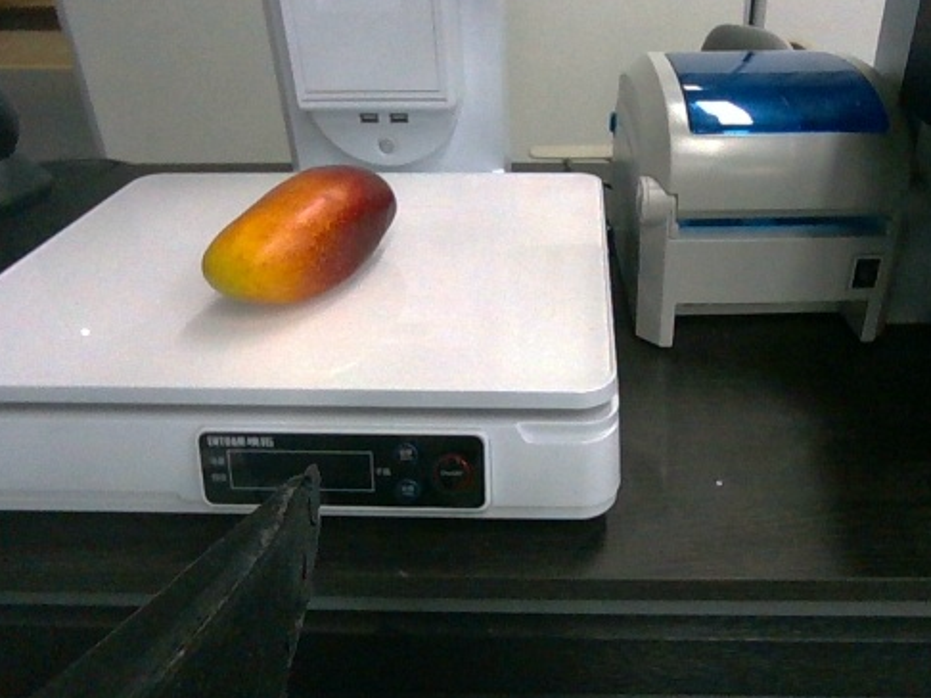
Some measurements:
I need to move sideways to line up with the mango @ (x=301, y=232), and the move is 141 mm to the left.
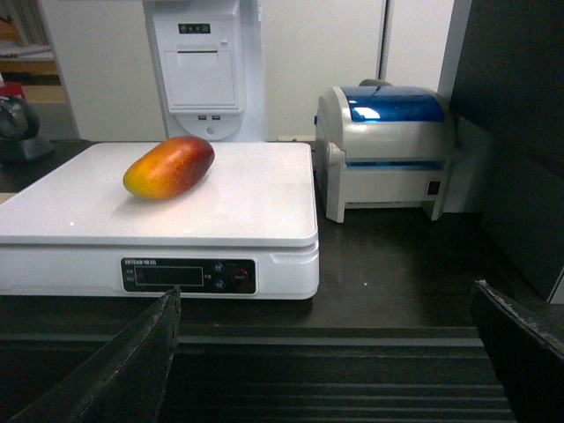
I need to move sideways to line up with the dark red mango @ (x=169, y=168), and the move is 141 mm to the left.
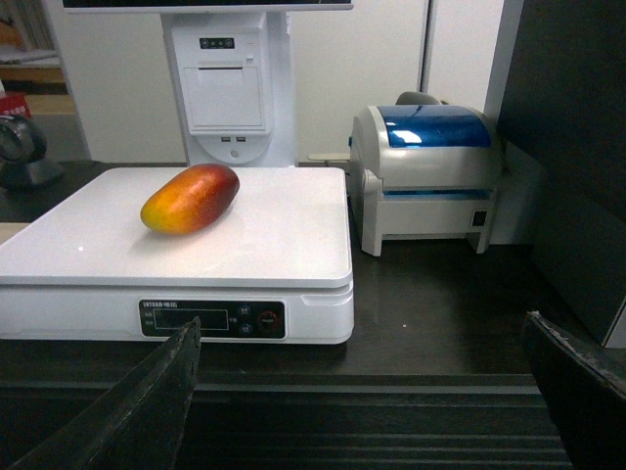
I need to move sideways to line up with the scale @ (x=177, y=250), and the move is 153 mm to the left.
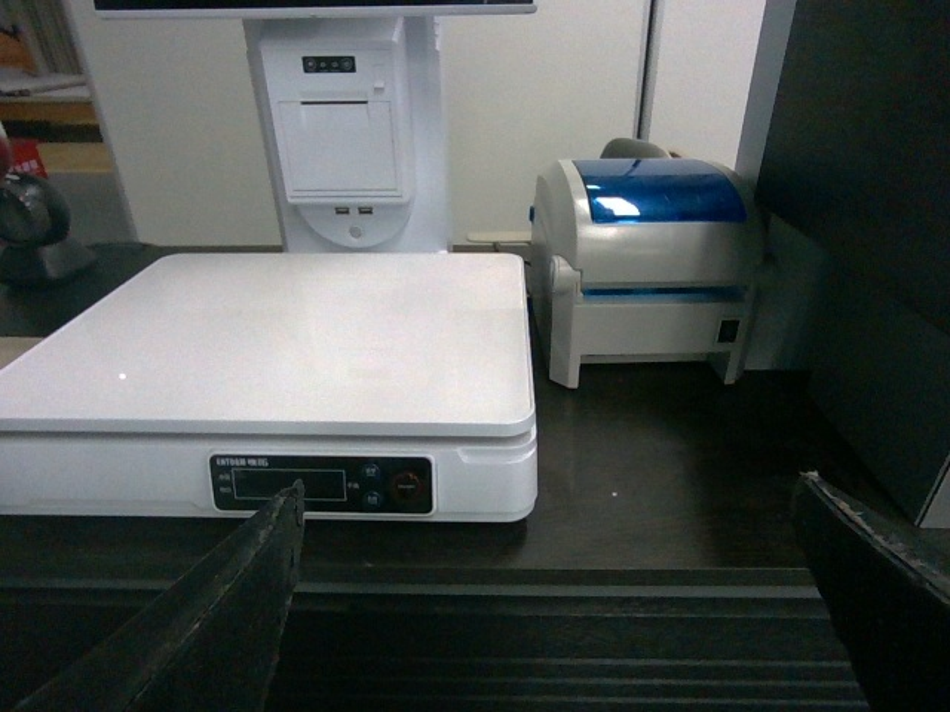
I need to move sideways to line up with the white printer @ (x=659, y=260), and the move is 122 mm to the right.
